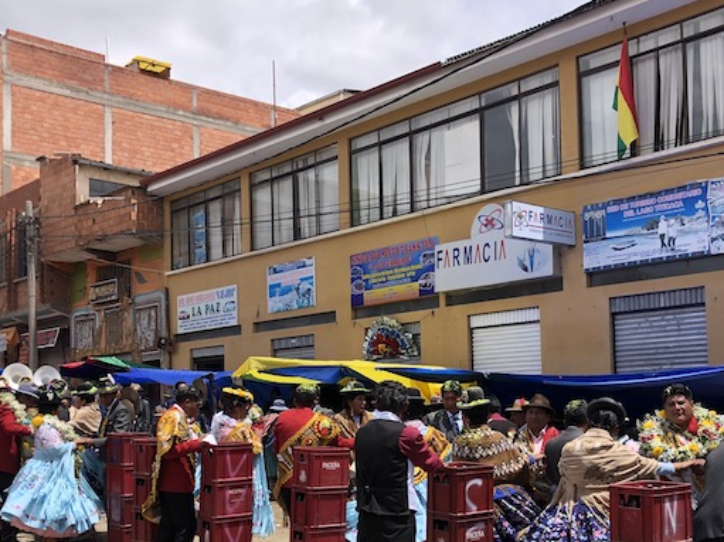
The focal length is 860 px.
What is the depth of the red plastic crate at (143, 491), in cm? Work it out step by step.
Opposite edges: (142, 473), (141, 516)
Real size ≈ 43.4 cm
Apparent size = √((142 − 141)² + (516 − 473)²) = 43 px
Distance = focal length × real size ÷ apparent size = 860 × 43.4 ÷ 43 = 868.0 cm
